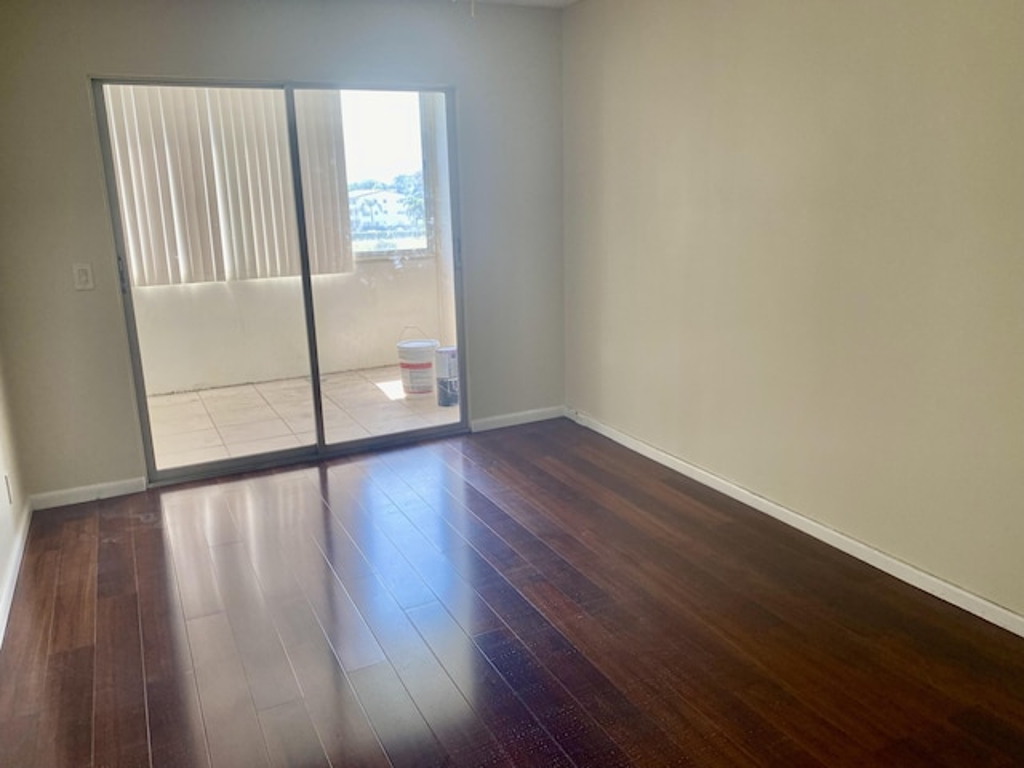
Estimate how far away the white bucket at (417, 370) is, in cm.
487.5
